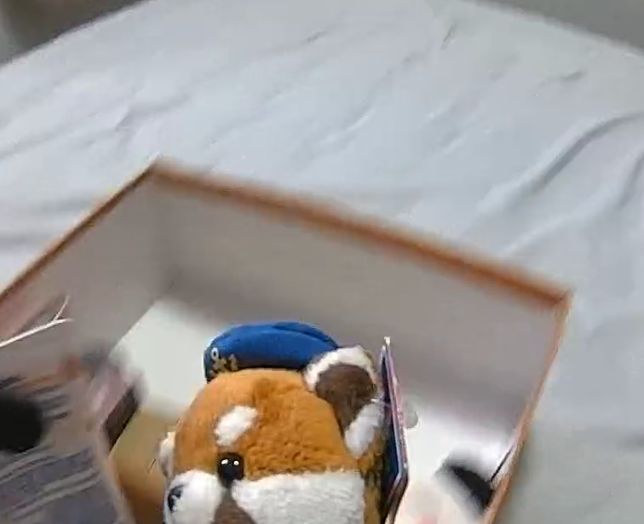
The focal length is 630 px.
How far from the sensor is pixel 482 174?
61.9 cm

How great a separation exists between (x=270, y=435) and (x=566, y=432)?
331 mm

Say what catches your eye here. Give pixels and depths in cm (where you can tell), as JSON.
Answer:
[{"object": "orange box", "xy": [371, 245]}, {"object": "red-panda plush", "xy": [278, 492], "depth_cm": 10.0}]

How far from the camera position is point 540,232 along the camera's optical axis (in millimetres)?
541

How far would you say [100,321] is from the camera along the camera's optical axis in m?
0.43

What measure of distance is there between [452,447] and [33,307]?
27.4cm

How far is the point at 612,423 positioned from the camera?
38.3cm

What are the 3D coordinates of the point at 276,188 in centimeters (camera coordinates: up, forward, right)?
(7.3, 62.2, -4.4)

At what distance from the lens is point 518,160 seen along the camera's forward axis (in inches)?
25.13

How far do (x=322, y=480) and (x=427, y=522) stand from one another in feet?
0.64

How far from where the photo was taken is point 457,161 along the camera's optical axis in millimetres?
641

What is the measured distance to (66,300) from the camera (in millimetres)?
389

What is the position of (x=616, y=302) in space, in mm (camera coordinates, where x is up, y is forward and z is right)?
(-23, 470, 235)

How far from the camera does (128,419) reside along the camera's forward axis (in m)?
0.33

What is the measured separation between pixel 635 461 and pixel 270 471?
34.4 cm
